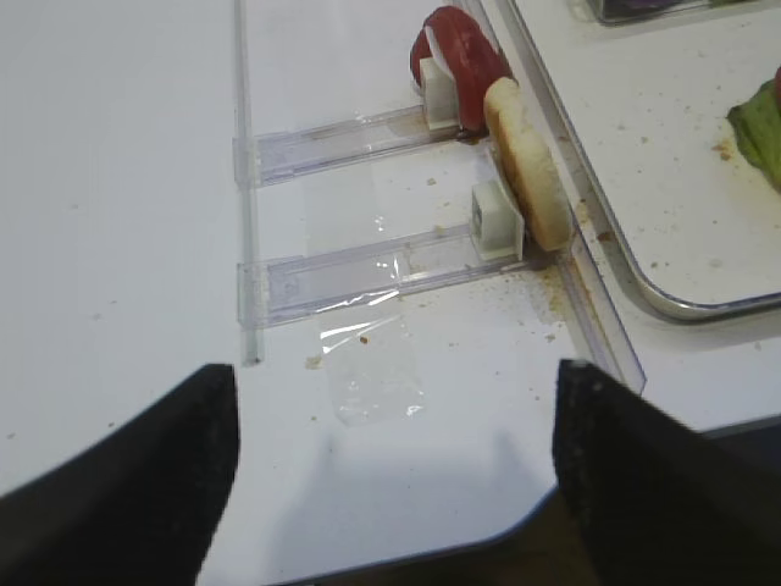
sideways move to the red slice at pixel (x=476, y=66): 0.05 m right.
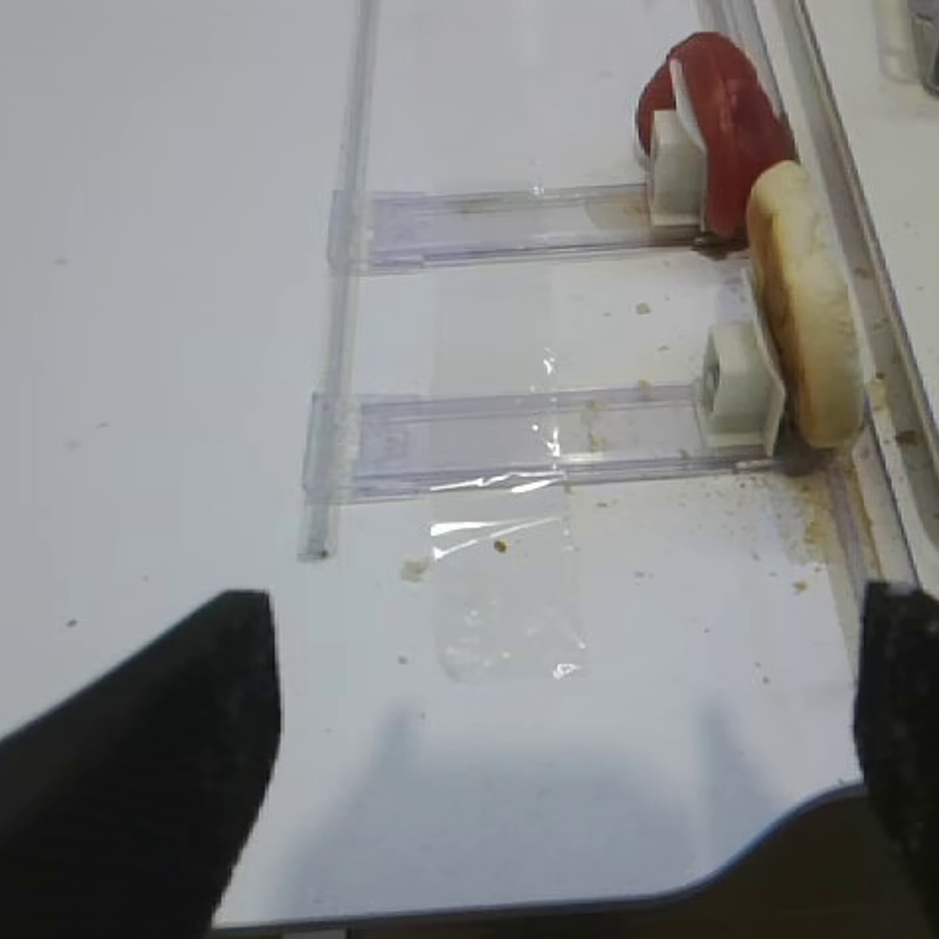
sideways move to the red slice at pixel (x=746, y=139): 0.06 m right.
